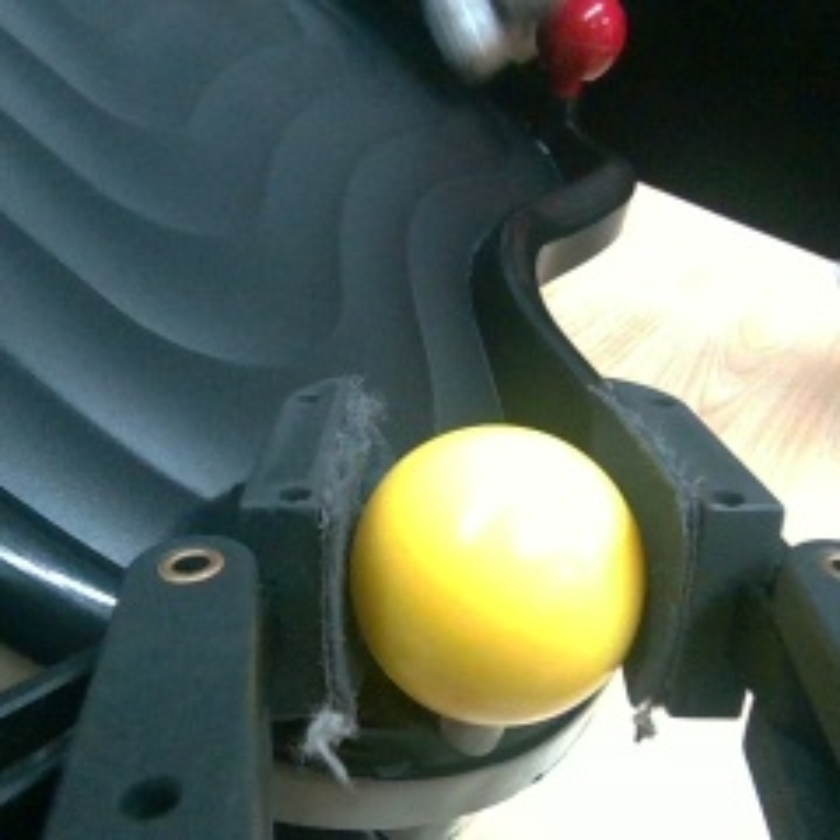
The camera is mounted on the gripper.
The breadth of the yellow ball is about 29 mm.
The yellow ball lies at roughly 71 mm from the camera.
